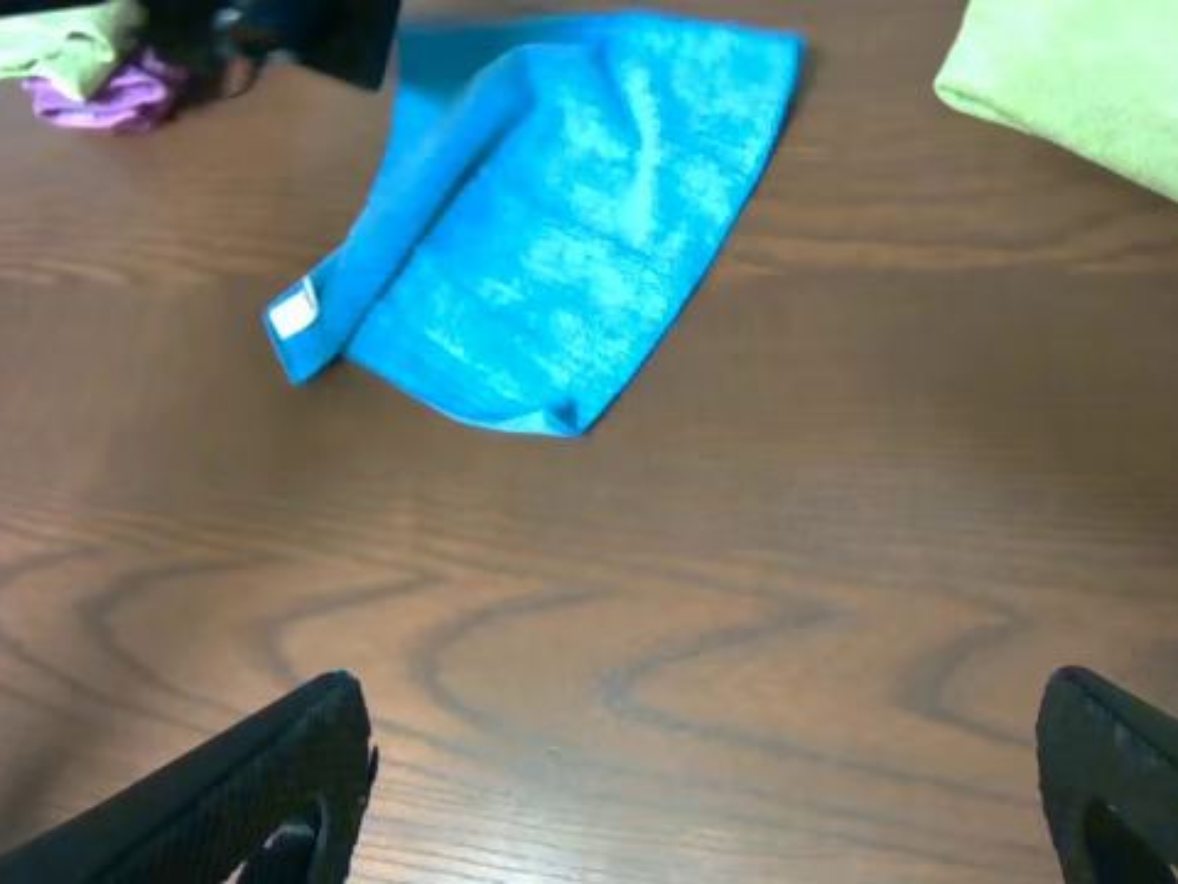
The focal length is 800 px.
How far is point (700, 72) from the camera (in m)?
0.468
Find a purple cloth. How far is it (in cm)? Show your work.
Location: (128, 106)
Endpoints: (38, 117), (181, 82)
Size in pixels = sqrt((181 - 38)^2 + (117 - 82)^2) = 147 px
Real size ≈ 10.5 cm
Depth = focal length * real size / size in pixels = 800 * 10.5 / 147 = 57.1 cm
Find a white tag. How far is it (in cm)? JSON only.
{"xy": [293, 315], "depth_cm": 45.9}
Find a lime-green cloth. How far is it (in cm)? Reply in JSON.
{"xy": [65, 45], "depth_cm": 51.9}
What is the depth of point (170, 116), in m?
0.591
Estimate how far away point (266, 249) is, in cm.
52.0
